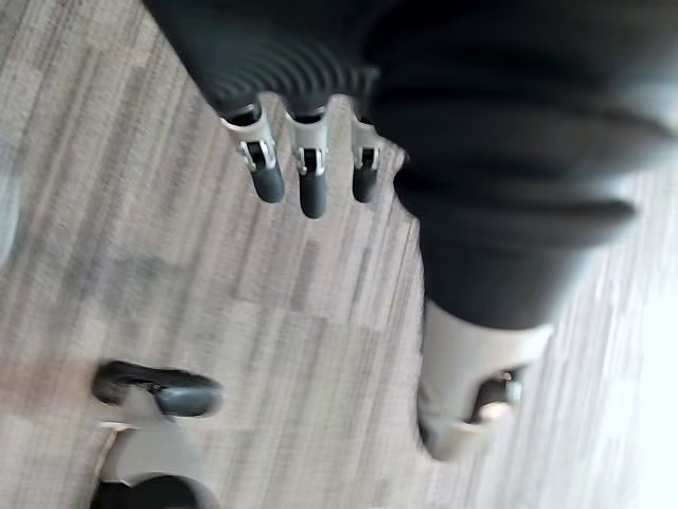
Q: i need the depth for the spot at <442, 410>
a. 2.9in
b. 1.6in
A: a
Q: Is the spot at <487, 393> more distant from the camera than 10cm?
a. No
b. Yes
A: a
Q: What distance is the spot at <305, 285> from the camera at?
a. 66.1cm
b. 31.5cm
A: a
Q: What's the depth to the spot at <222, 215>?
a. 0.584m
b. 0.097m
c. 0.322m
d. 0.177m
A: a
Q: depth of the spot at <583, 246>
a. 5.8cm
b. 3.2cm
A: a
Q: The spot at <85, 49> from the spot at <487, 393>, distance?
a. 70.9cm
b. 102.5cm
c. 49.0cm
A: a
